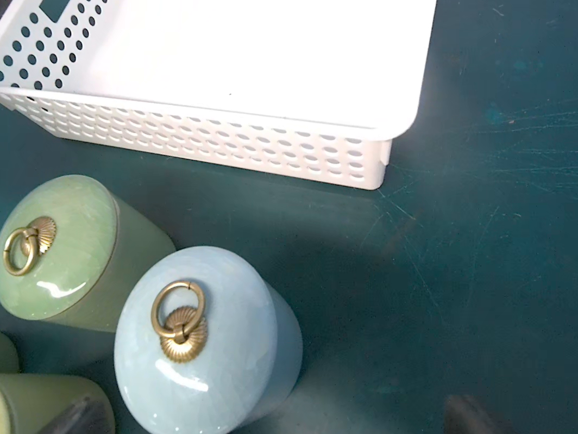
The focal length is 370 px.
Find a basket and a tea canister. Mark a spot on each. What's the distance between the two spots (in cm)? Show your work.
Basket: pixel (223, 37), depth ≈ 35.6 cm
Tea canister: pixel (209, 334), depth ≈ 16.3 cm
Difference across the image ≈ 21.3 cm
Depth difference = 35.6 - 16.3 = 19.3 cm
Straight-line distance = √(difference across the image² + depth difference²) = √(21.3² + 19.3²) = 28.7 cm
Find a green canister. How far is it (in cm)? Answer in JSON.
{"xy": [79, 245], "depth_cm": 20.3}
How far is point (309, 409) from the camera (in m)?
0.226
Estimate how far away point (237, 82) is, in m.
0.333
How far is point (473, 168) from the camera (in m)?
0.256
